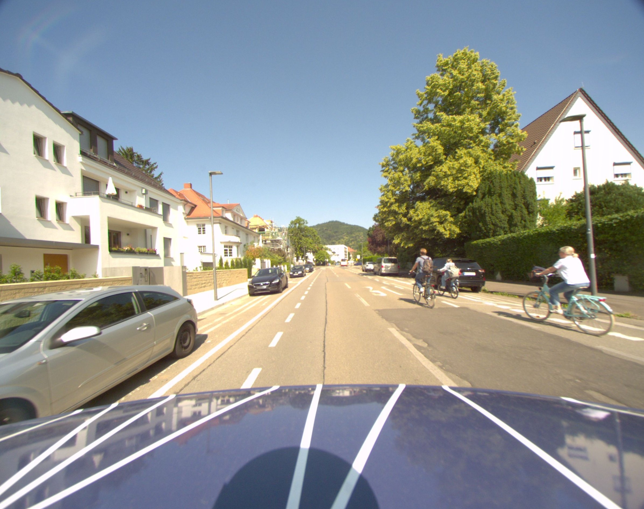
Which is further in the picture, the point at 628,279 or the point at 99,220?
the point at 99,220

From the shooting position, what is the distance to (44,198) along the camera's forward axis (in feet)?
38.6

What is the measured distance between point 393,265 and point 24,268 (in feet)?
80.2

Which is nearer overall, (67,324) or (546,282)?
(67,324)

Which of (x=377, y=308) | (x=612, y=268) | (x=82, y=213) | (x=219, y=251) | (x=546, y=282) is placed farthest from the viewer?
(x=219, y=251)

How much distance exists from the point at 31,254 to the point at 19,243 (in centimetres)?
221

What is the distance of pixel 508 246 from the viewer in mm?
13902

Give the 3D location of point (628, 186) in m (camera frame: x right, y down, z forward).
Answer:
(21.17, -4.69, 17.26)

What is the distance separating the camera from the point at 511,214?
15449 mm

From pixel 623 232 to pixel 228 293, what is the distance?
17.6 metres

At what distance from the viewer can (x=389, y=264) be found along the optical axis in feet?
79.9

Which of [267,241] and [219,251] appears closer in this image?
[219,251]

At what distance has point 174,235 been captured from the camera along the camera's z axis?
859 inches

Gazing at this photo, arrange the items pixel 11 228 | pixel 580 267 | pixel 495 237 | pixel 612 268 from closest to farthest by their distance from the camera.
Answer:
1. pixel 580 267
2. pixel 612 268
3. pixel 11 228
4. pixel 495 237

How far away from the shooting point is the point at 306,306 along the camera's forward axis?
941cm

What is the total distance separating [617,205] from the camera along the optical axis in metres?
15.3

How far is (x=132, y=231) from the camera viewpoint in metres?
17.5

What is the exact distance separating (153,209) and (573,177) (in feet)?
115

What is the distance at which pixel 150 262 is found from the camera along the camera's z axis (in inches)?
652

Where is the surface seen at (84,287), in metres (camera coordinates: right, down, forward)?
(-7.39, 1.03, 7.54)

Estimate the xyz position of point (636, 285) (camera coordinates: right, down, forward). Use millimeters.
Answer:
(10732, 1082, 8400)

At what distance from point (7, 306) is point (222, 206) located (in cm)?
3333

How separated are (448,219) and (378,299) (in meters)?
11.2
